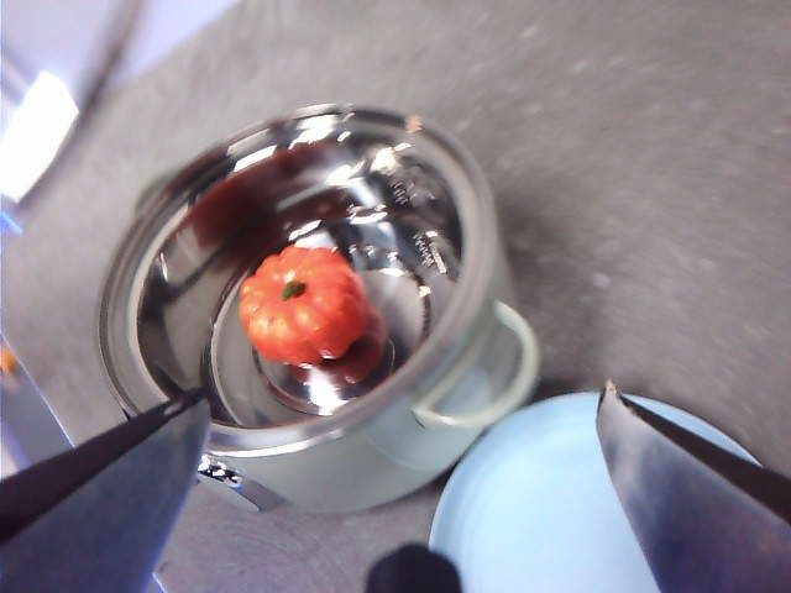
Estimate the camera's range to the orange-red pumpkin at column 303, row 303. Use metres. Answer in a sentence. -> The orange-red pumpkin at column 303, row 303 lies at roughly 0.329 m from the camera.
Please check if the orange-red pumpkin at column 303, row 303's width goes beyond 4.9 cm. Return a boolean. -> True
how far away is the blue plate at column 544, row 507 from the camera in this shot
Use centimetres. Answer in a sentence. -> The camera is separated from the blue plate at column 544, row 507 by 33.8 cm.
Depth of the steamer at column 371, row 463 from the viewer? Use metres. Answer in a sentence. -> The depth of the steamer at column 371, row 463 is 0.286 m.
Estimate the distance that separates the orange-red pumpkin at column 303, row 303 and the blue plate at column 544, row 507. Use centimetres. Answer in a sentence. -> The orange-red pumpkin at column 303, row 303 and the blue plate at column 544, row 507 are 19.0 cm apart.
